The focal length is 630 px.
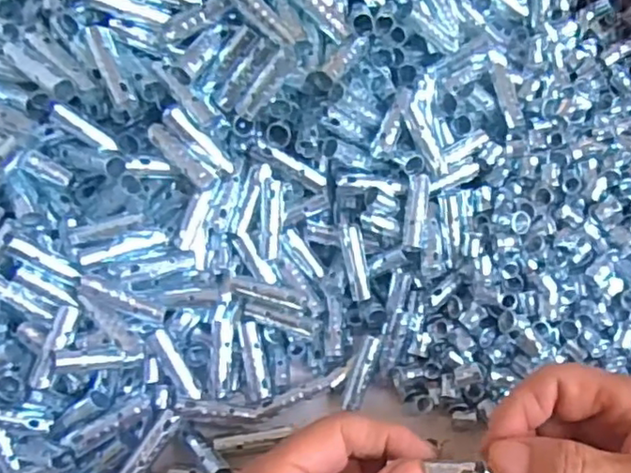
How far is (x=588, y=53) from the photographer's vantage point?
1.192ft

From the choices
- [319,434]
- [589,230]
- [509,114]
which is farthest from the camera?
[509,114]

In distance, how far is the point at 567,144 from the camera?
1.062 ft

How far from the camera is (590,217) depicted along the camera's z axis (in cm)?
30.4

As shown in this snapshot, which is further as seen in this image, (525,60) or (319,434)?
(525,60)

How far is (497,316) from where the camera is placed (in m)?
0.30

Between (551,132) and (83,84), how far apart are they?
0.23m

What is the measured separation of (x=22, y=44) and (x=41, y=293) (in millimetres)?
115

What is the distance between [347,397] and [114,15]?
21.1 centimetres

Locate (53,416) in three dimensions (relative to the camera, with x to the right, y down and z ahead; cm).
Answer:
(-12.1, 8.6, 31.6)

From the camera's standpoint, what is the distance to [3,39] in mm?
324

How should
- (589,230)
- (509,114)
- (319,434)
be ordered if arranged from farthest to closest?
1. (509,114)
2. (589,230)
3. (319,434)

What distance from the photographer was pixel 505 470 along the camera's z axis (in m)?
0.21

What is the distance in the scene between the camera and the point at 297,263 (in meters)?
0.33

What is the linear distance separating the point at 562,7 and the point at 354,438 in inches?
11.30

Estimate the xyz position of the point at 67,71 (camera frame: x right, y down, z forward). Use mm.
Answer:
(-109, -73, 312)

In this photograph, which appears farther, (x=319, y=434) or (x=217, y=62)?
(x=217, y=62)

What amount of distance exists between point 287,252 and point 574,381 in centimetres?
15.9

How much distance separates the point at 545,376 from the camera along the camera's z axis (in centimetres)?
23.5

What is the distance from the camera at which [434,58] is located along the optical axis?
36.2 centimetres

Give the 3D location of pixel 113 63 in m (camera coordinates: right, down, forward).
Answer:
(-0.089, -0.078, 0.313)

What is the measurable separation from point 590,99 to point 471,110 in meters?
0.07
